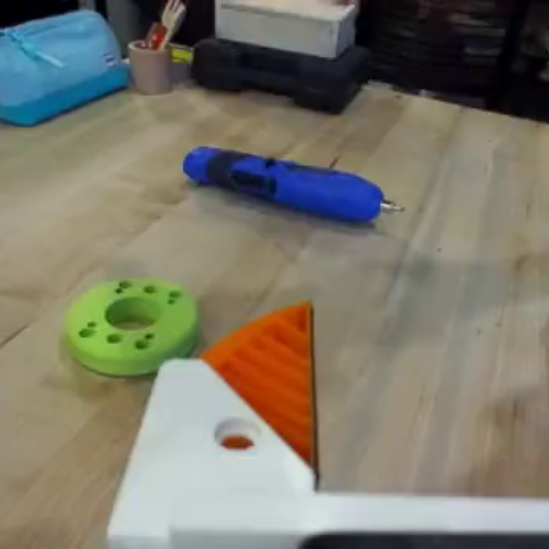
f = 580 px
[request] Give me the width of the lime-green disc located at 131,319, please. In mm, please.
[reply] Roughly 86mm.
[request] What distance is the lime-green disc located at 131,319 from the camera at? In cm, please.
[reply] 42.4cm, roughly.
